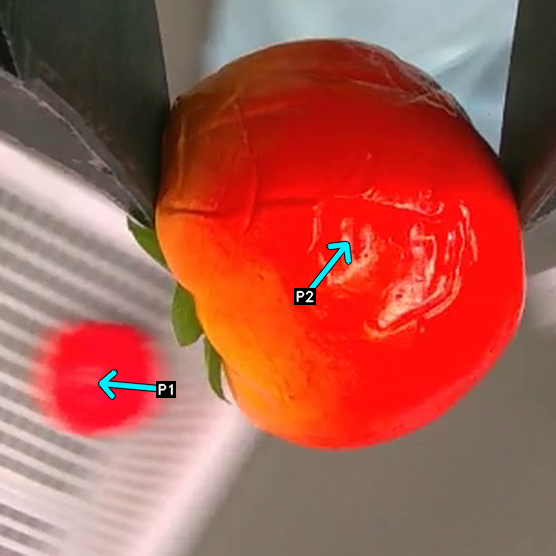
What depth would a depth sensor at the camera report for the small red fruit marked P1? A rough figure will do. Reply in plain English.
It's roughly 39 cm from the lens.
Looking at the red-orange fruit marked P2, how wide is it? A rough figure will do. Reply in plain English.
It's about 6 cm across.
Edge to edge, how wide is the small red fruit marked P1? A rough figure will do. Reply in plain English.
About 7 cm.
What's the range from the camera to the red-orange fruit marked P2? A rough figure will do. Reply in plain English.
I'd estimate 11 cm.
